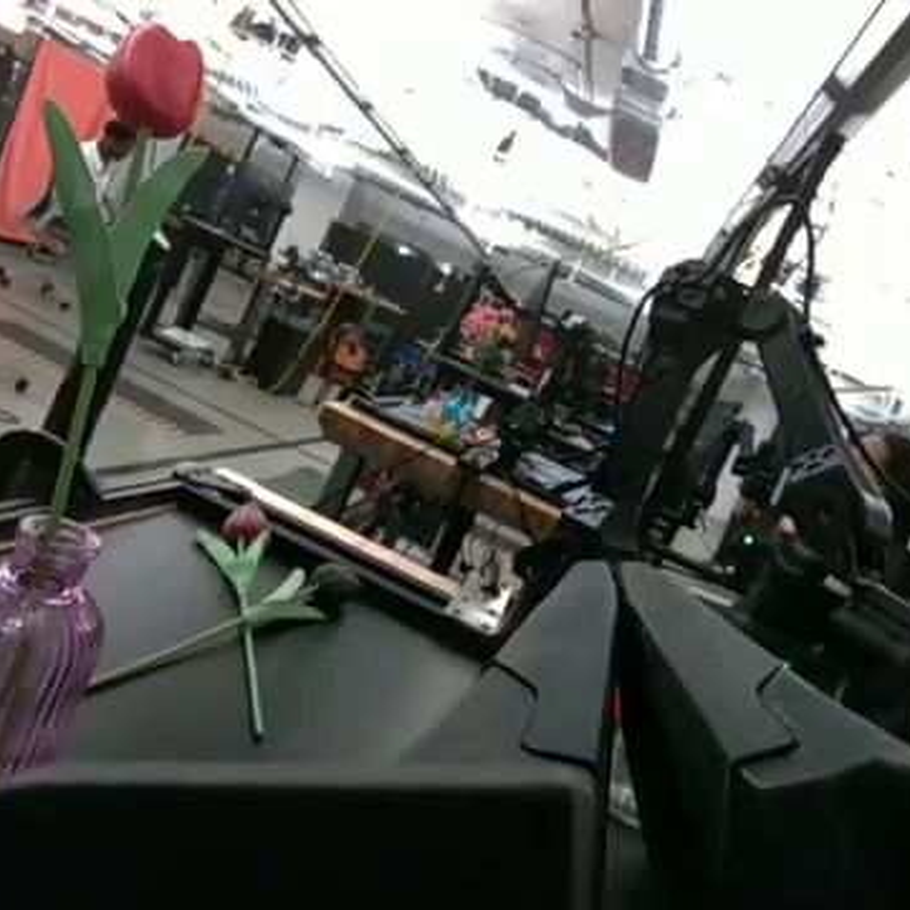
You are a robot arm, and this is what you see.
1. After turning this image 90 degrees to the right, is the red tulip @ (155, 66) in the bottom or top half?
top
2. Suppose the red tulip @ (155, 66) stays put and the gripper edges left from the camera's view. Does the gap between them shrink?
yes
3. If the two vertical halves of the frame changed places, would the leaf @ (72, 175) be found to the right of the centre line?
yes
